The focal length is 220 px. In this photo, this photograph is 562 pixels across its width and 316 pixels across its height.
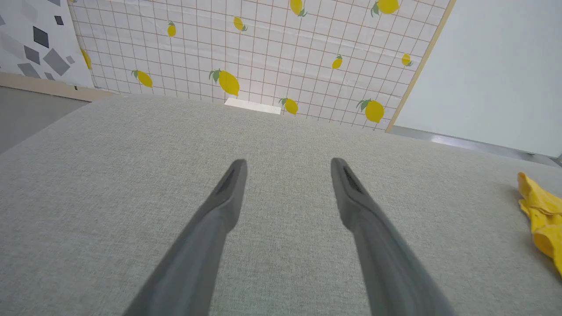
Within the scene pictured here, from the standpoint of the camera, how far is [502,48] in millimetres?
828

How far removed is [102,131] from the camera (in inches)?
9.92

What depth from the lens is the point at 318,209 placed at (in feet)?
0.646

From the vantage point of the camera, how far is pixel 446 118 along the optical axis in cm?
102.6

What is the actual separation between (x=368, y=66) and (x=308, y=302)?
0.784 meters

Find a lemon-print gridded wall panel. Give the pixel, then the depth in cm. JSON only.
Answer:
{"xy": [263, 52], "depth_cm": 74.4}

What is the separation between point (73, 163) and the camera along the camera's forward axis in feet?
0.665

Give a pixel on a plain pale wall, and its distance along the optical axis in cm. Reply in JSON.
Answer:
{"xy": [496, 65], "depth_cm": 87.1}

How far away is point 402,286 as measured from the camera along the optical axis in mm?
52

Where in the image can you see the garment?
(542, 215)

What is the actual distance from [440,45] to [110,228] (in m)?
1.141

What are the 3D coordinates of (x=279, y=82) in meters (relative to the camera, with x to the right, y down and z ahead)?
(-0.007, -0.251, 0.802)

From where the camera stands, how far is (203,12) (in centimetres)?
68.1

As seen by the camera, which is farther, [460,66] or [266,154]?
[460,66]

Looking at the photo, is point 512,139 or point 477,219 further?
point 512,139

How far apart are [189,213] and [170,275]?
0.131m

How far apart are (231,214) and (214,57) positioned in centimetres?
80.0

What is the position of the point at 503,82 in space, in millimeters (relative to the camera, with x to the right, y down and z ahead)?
(993, -299, 908)

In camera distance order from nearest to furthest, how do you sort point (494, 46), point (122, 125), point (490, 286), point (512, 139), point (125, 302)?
point (125, 302) → point (490, 286) → point (122, 125) → point (494, 46) → point (512, 139)

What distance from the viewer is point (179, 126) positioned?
0.278m
